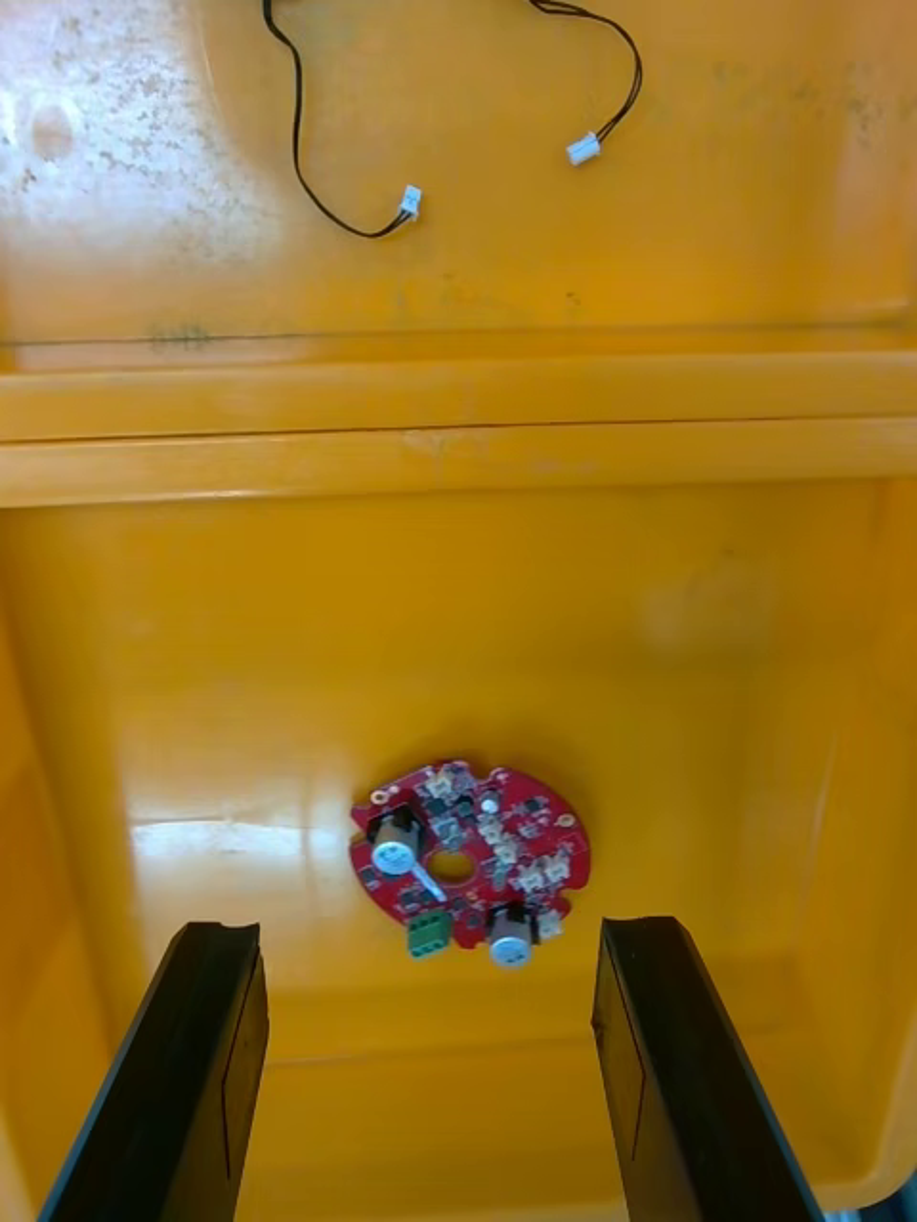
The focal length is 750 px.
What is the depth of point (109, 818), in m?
0.284
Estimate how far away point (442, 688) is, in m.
0.273
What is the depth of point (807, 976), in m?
0.326
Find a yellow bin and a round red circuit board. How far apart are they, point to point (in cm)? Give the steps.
Yellow bin: pixel (306, 482), depth ≈ 17.9 cm
Round red circuit board: pixel (514, 837), depth ≈ 28.0 cm
Difference across the image ≈ 13.2 cm
Depth difference = 28.0 - 17.9 = 10.1 cm
Distance = √(difference across the image² + depth difference²) = √(13.2² + 10.1²) = 16.6 cm
